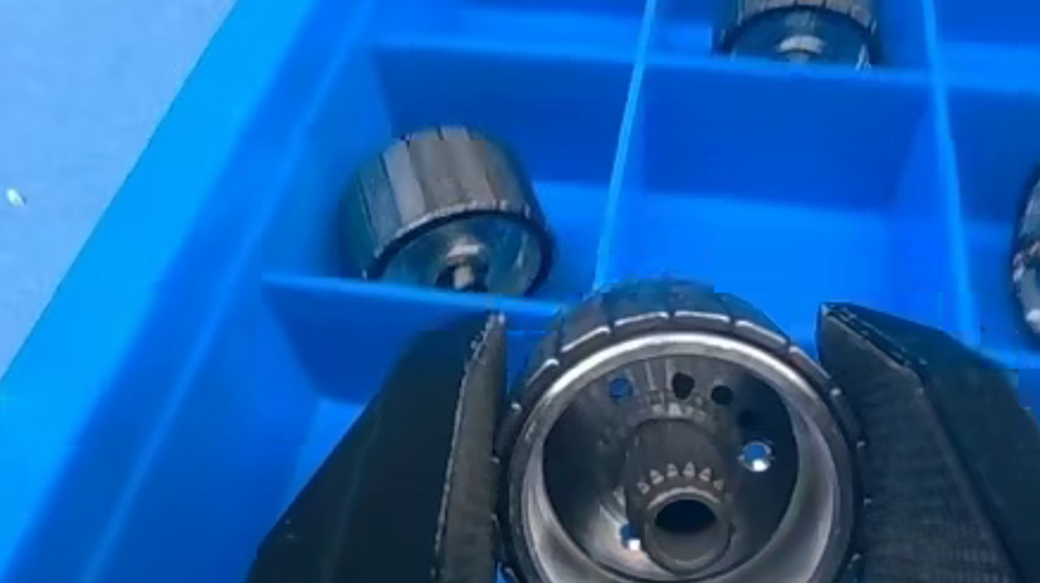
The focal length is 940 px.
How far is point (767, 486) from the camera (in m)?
0.092
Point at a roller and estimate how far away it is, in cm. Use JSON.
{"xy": [677, 474], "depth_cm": 8.7}
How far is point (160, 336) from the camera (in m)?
0.114
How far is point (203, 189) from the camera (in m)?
0.125
